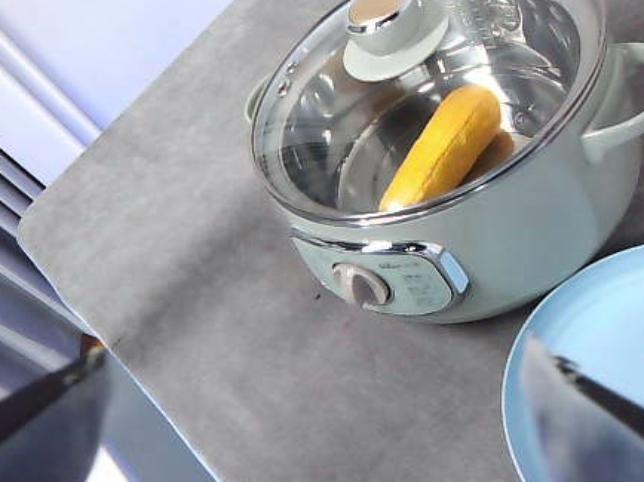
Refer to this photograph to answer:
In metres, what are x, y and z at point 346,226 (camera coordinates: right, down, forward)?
(0.014, -0.009, 0.393)

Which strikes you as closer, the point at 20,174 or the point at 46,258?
the point at 46,258

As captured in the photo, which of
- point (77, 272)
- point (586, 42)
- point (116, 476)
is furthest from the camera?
point (77, 272)

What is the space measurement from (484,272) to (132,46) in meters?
1.367

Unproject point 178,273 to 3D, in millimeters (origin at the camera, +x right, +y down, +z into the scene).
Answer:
(-137, 31, 639)

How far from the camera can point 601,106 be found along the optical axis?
14.46 inches

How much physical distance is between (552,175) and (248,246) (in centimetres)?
31.9

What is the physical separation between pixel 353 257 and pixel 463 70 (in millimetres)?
195

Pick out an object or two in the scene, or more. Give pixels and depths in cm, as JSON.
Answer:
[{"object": "lid", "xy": [429, 79], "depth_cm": 52.2}, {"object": "steamer", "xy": [459, 242], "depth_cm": 38.2}, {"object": "corn", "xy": [439, 147], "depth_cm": 45.5}]

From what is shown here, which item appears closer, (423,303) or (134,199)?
(423,303)

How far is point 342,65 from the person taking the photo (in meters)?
0.507

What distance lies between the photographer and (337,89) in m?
0.511

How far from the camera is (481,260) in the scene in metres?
0.393

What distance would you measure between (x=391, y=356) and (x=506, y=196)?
16.5 cm

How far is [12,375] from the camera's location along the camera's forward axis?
64.36 inches

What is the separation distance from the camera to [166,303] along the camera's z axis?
621 millimetres

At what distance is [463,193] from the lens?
36.2 cm

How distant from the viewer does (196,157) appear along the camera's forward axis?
0.743 metres
